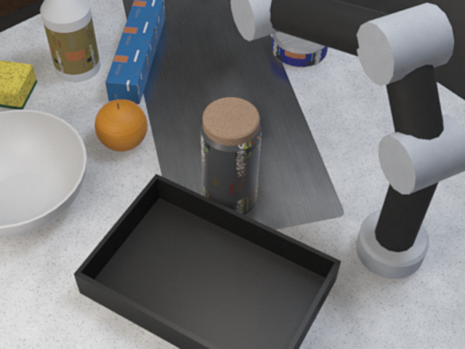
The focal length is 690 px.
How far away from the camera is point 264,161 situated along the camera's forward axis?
2.987ft

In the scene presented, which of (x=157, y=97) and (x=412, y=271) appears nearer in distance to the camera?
(x=412, y=271)

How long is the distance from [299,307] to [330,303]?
0.118ft

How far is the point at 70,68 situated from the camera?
0.977 metres

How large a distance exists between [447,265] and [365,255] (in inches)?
4.08

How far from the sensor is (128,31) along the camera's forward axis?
1011 millimetres

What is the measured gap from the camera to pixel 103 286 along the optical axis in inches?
29.21

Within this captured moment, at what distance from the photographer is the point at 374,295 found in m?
0.788

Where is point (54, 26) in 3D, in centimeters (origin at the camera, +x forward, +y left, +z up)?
(92.0, 23.9, 19.8)

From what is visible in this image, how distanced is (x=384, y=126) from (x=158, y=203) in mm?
334

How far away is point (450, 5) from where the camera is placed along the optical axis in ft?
3.968

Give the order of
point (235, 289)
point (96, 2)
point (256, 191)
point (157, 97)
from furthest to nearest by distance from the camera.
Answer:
point (96, 2) → point (157, 97) → point (256, 191) → point (235, 289)

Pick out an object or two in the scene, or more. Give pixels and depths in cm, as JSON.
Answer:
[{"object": "jar", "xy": [231, 153], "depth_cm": 74.8}]

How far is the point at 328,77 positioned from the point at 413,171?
0.390 metres

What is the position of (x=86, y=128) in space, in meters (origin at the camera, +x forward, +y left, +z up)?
(0.943, 0.201, 0.063)

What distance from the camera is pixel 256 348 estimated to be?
0.743 metres

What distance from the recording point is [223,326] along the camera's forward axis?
0.758m

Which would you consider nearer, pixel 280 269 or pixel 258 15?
pixel 258 15
